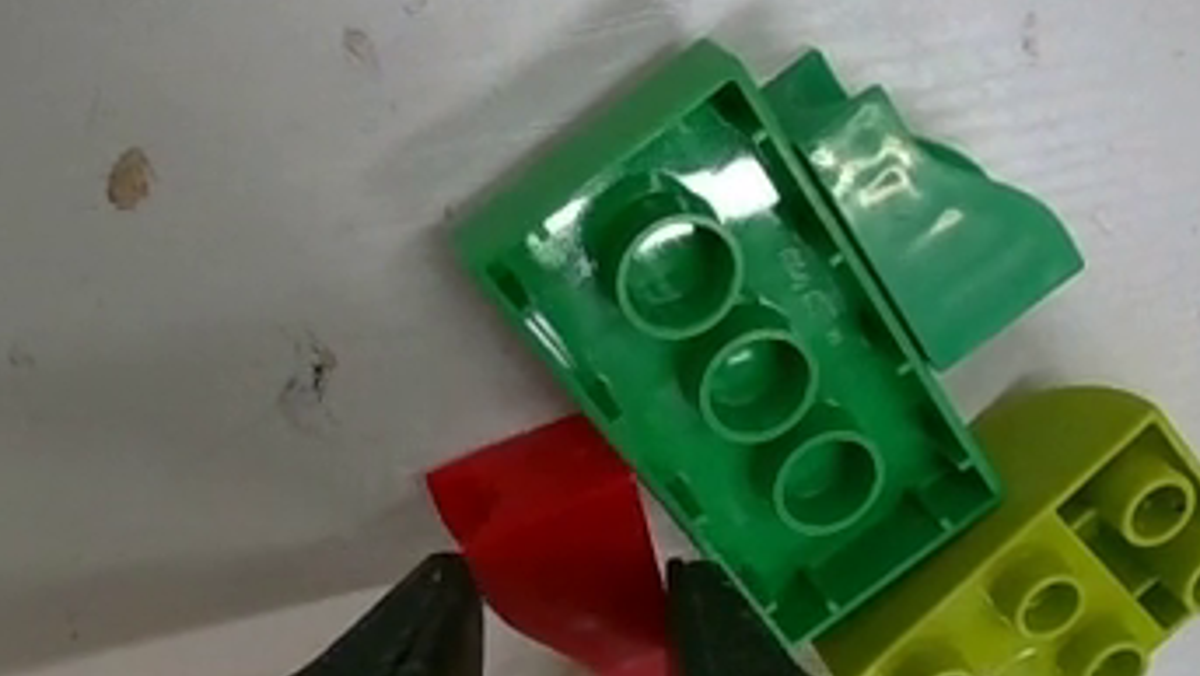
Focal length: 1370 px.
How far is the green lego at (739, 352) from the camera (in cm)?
13.8
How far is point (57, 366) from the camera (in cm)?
13.2
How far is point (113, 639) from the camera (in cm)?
14.8
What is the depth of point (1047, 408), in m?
0.160
